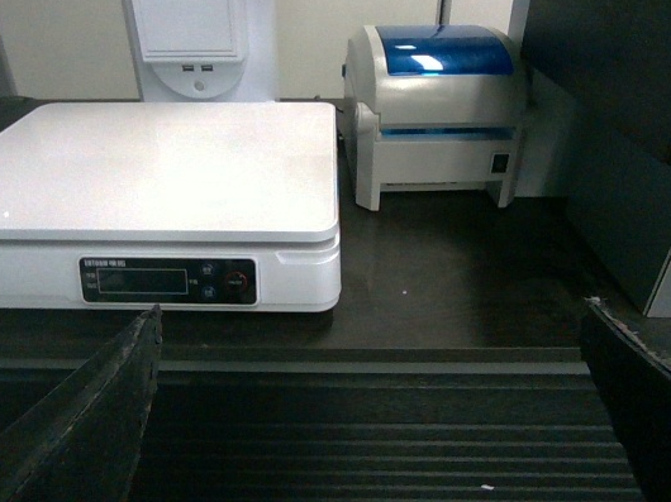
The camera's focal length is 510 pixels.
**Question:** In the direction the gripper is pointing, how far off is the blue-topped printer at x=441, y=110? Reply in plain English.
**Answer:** Projected onto the approach axis, the distance from the fingertips to the blue-topped printer at x=441, y=110 comes to 407 mm.

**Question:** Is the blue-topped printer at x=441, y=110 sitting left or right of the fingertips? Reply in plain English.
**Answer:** Measured against the claw, the blue-topped printer at x=441, y=110 lies right.

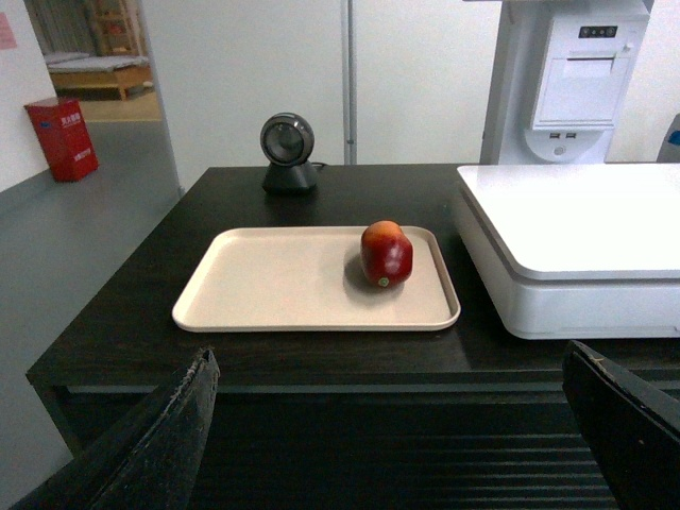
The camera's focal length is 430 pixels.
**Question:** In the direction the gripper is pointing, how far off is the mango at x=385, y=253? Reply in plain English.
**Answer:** Projected onto the approach axis, the distance from the fingertips to the mango at x=385, y=253 comes to 333 mm.

